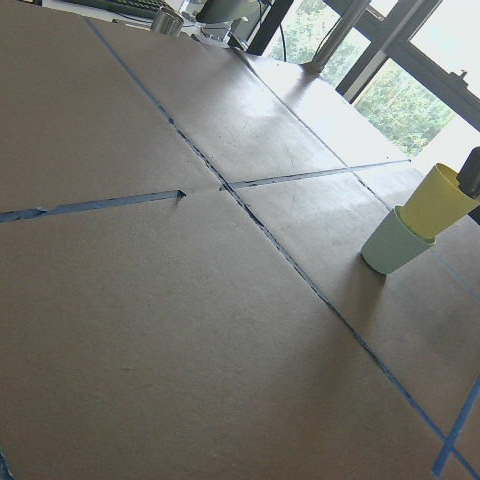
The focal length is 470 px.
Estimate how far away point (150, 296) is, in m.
0.417
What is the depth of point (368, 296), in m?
0.620
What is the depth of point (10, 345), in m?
0.318
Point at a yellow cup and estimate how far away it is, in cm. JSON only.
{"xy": [437, 204], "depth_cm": 59.1}
